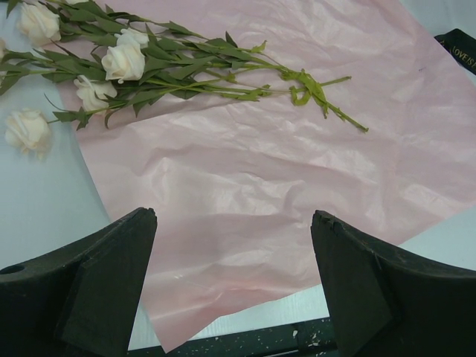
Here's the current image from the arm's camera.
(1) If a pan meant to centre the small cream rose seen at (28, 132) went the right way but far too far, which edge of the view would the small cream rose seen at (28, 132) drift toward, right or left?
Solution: right
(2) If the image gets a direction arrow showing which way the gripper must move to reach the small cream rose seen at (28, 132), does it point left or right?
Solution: left
